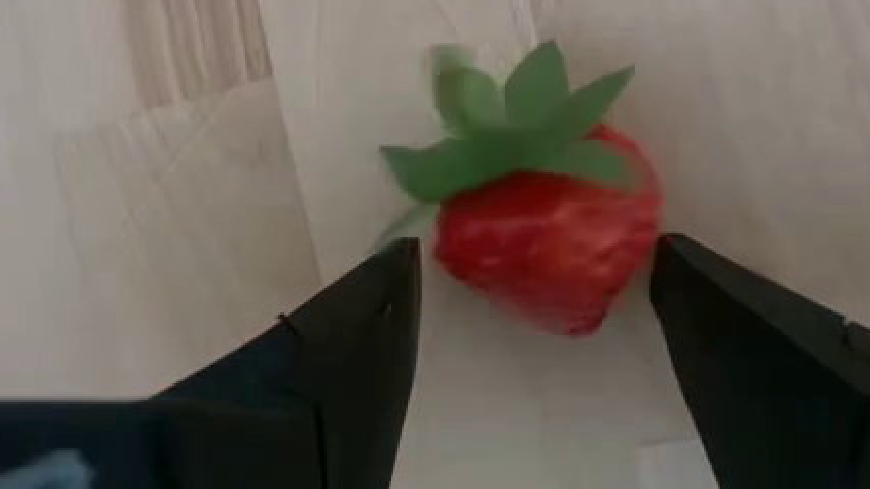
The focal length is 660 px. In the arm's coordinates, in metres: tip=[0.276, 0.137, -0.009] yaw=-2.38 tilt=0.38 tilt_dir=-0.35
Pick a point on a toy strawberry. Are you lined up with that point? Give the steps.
Toy strawberry: pixel (546, 224)
Going straight down, the gripper lands at: (538, 262)
Gap right in the picture ≈ 0.002 m
Gap up in the picture ≈ 0.008 m
Picture right, in the arm's axes = (cos(yaw), sin(yaw)) = (cos(-2.38), sin(-2.38)) = (-0.724, -0.690)
Picture up, in the arm's axes = (-sin(yaw), cos(yaw)) = (0.690, -0.724)
Move = gap right * picture right + gap up * picture up = 0.002 * (-0.724, -0.690) + 0.008 * (0.690, -0.724) = (0.004, -0.007) m
New position = tip + move = (0.276, 0.137) + (0.004, -0.007) = (0.280, 0.130) m
Length of the move = sqrt(0.004^2 + (-0.007)^2) = 0.008 m
Lined up (within 0.02 m)? 0.008 < 0.02, so yes
